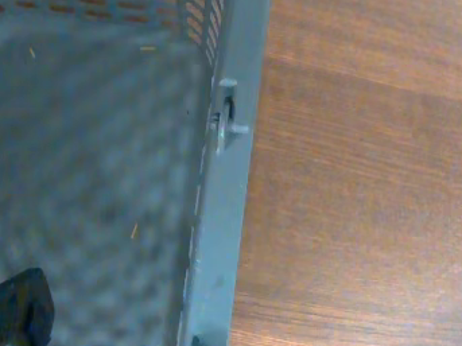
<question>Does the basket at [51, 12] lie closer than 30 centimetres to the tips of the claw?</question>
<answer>No.</answer>
